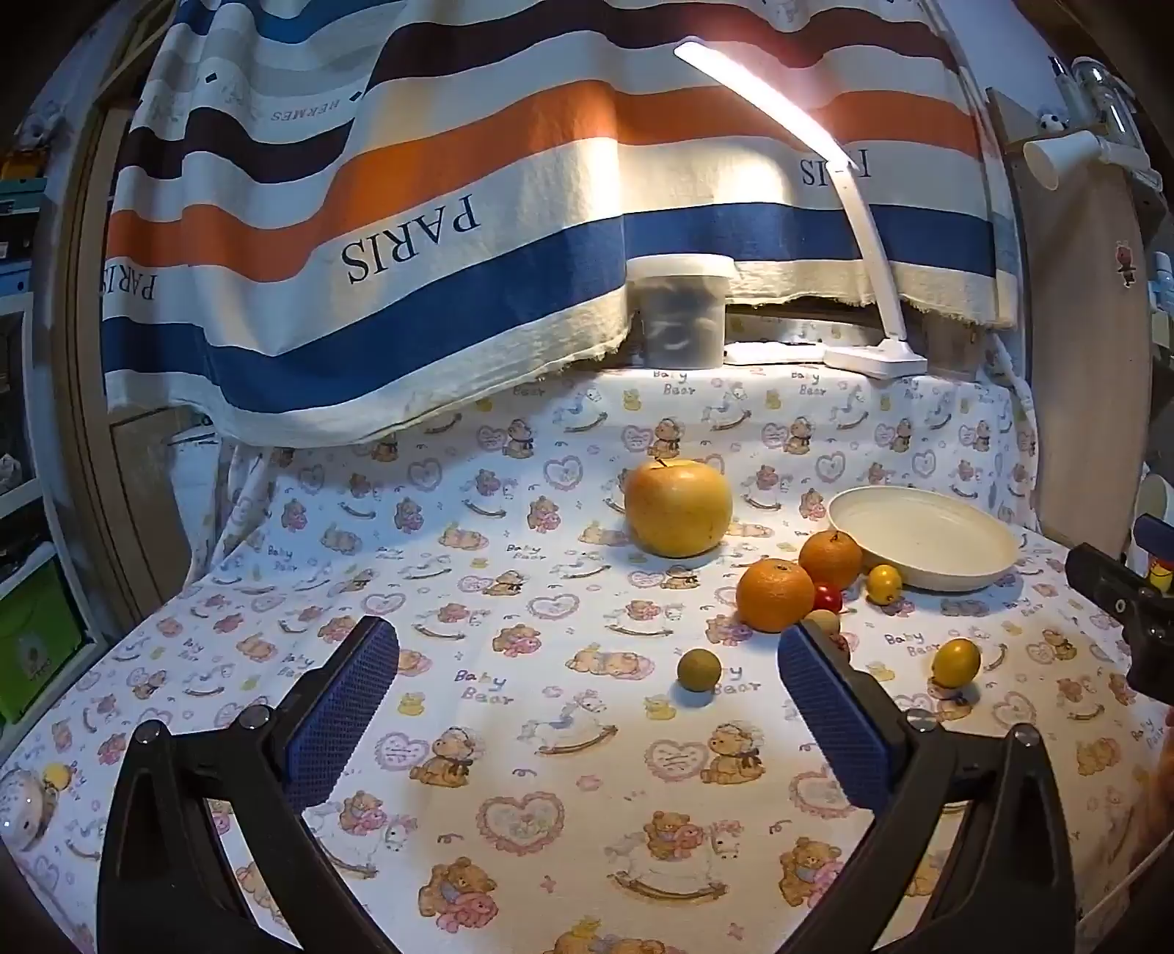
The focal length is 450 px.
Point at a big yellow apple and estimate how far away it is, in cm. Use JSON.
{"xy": [678, 505], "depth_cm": 33.1}
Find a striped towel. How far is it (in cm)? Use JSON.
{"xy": [439, 243], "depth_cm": 32.0}
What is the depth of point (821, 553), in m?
0.285
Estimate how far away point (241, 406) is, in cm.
32.7
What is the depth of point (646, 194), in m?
0.394
